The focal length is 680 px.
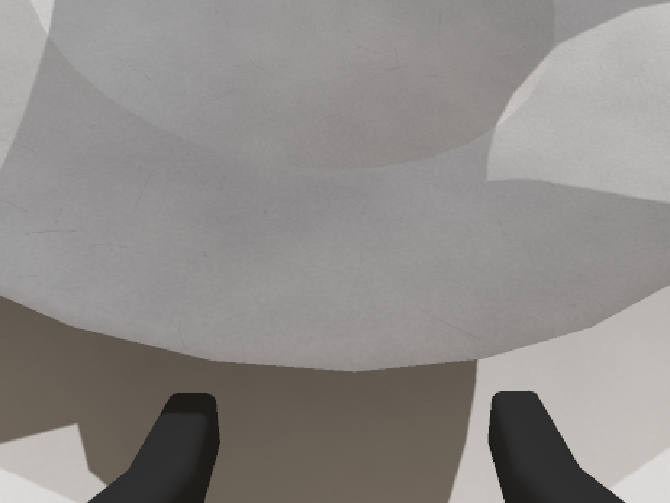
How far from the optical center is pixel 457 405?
0.13 metres

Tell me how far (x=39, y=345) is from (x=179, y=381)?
2.5 centimetres

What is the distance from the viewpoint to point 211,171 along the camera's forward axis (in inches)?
5.32

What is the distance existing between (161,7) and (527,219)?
9.7cm

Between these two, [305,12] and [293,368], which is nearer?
[293,368]

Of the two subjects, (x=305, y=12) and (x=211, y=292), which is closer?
(x=211, y=292)

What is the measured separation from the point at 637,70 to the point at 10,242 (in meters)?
0.14

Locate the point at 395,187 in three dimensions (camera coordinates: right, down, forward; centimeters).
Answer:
(1.3, -1.3, 14.0)

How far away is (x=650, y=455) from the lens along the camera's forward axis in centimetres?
12.7

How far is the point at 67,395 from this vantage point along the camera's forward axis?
0.382 feet

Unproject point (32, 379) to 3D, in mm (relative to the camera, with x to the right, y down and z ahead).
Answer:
(-51, 21, 117)

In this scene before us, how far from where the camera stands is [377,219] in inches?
5.21

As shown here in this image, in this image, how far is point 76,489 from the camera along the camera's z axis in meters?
0.11

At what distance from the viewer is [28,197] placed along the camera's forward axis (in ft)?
0.38

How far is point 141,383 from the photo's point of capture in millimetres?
119

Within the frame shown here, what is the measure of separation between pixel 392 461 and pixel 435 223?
0.04m

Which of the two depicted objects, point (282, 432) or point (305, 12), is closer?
point (282, 432)
